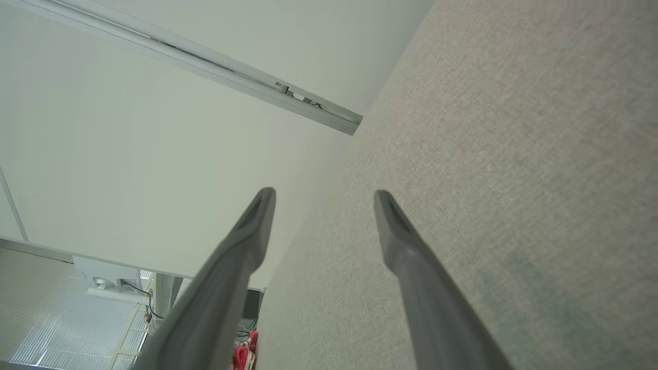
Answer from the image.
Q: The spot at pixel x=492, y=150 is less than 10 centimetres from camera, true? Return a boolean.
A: False
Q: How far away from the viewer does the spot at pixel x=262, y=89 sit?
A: 65.8 centimetres
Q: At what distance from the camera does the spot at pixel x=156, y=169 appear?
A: 79.7 centimetres
